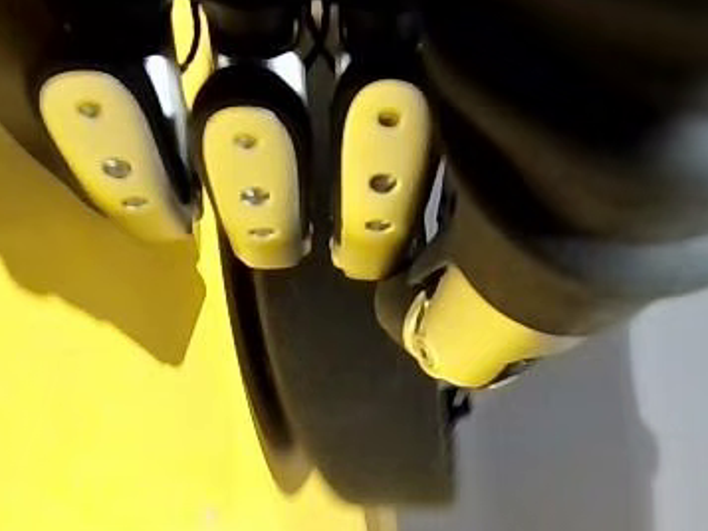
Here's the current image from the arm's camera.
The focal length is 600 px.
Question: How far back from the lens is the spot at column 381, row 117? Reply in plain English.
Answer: Along the camera's viewing axis, the spot at column 381, row 117 is 9.2cm out.

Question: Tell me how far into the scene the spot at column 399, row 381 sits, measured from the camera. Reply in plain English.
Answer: Along the camera's viewing axis, the spot at column 399, row 381 is 15.7cm out.

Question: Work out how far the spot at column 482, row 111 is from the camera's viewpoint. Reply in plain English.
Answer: The range from the camera to the spot at column 482, row 111 is 6.8cm.

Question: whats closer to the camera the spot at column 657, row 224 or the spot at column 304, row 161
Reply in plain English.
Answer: Between the spot at column 657, row 224 and the spot at column 304, row 161, the one that comes first in depth is the spot at column 657, row 224.

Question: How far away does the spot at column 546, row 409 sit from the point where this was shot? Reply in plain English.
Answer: The scene depth at the spot at column 546, row 409 is 70.7cm.

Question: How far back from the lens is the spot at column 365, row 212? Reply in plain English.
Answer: Along the camera's viewing axis, the spot at column 365, row 212 is 10.1cm out.

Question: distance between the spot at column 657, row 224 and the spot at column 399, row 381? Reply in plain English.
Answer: Measured point to point, the spot at column 657, row 224 and the spot at column 399, row 381 are 10.0cm apart.

